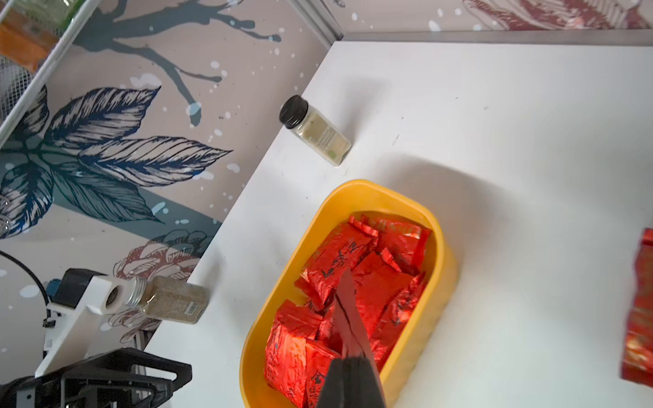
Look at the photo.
### If you stretched a string from the spot at pixel <194, 301> straight to the spot at pixel <482, 135>, how long would it be? Measure in m. Reply in plain English.
0.497 m or so.

### What's the straight distance from the spot at pixel <152, 361> over to the spot at pixel <551, 14>? Measure in m. Reply in plain English.
It comes to 0.553 m.

### I'm trying to tell which is farther from the camera, the spot at pixel <643, 335> or the spot at pixel <152, 361>. Reply in plain English.
The spot at pixel <152, 361> is the farther one.

